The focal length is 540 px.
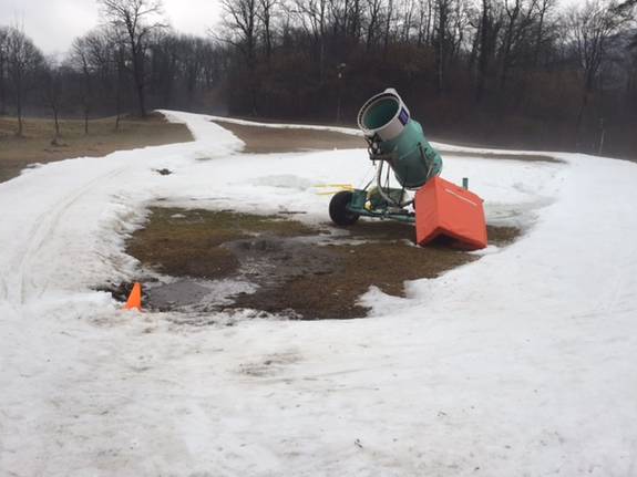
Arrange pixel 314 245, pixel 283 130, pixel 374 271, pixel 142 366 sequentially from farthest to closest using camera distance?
pixel 283 130 > pixel 314 245 > pixel 374 271 > pixel 142 366

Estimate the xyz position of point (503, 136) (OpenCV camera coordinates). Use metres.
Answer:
(17.96, -9.90, 52.71)

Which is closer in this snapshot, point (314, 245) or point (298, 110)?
point (314, 245)

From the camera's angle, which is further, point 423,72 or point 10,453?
point 423,72

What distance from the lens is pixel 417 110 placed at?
185ft

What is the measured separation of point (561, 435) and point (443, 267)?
179 inches

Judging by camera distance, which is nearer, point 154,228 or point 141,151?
point 154,228

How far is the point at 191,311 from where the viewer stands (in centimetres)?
593

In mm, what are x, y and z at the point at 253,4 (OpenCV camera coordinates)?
(-7616, -27220, 62810)

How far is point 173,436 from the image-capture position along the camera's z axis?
330 centimetres

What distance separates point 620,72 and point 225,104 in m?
52.5

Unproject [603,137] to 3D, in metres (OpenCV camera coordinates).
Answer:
(27.76, -9.83, 53.06)

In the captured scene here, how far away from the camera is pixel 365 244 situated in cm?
954

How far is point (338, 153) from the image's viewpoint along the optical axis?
78.9 ft

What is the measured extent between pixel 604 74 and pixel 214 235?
223ft

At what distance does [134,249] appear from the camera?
27.5 ft

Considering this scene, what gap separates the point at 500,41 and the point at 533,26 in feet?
12.2

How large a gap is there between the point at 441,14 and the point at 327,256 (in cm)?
5659

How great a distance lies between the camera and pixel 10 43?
195ft

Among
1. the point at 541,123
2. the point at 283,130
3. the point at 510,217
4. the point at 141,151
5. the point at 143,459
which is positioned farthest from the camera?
the point at 541,123

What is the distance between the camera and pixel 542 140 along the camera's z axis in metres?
53.3

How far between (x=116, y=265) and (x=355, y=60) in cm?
5466

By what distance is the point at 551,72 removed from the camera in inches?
2392
